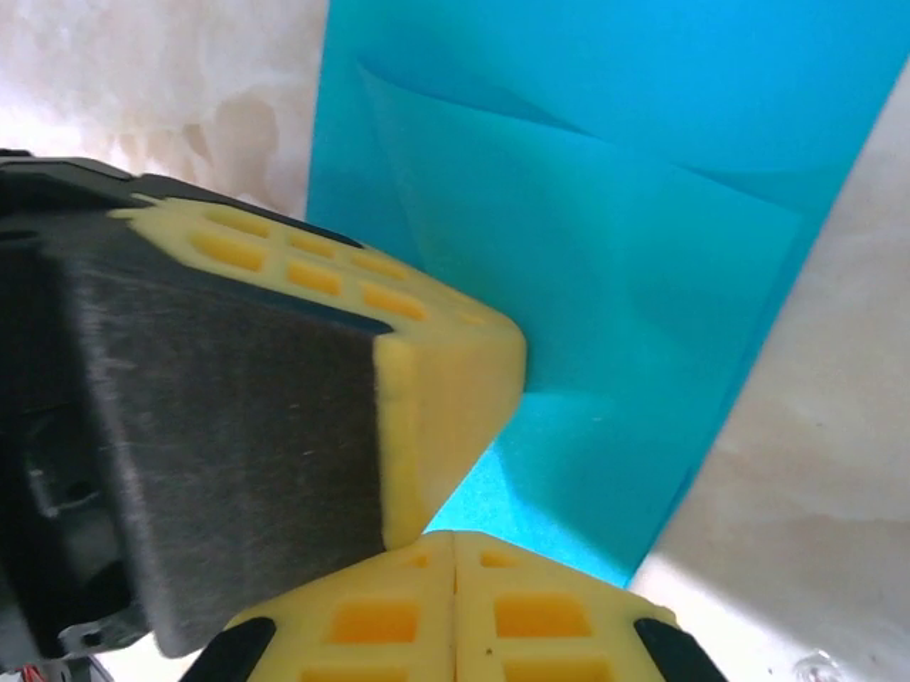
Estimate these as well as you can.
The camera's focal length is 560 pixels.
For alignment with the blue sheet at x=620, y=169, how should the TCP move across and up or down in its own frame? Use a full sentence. It's 1.0 inches right and 2.3 inches up in the gripper's frame.
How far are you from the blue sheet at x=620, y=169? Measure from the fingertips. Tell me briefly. Roughly 2.7 inches.
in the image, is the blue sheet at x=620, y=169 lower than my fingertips No.
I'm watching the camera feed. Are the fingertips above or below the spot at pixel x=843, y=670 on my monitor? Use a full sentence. In the image, the fingertips are above the spot at pixel x=843, y=670.
